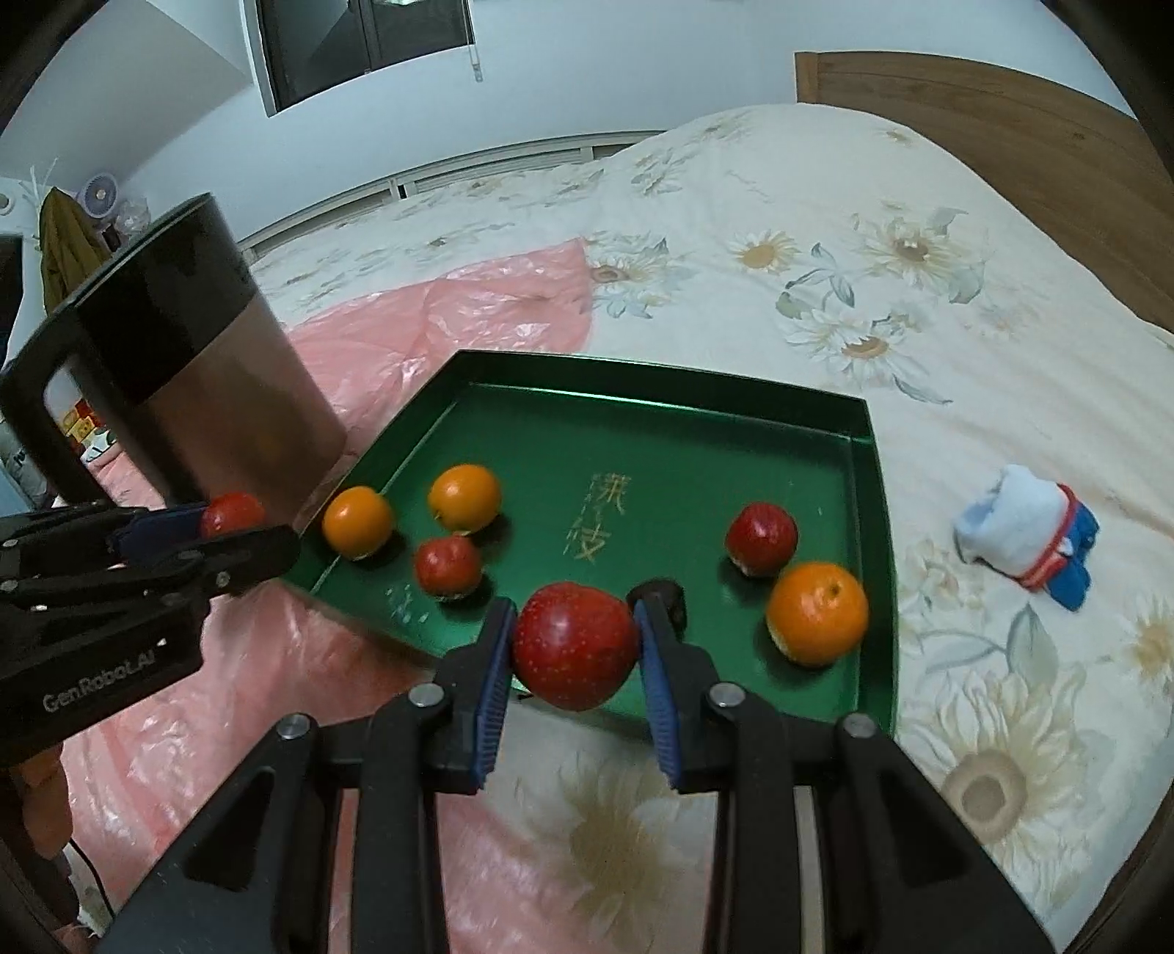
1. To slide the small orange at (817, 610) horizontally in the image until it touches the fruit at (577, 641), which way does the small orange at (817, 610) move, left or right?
Left.
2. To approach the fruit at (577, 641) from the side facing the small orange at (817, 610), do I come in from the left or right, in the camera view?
Right.
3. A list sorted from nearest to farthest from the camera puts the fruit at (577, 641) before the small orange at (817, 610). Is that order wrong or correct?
Correct.
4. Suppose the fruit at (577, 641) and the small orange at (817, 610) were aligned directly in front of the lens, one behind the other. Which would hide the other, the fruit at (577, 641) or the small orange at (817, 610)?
The fruit.
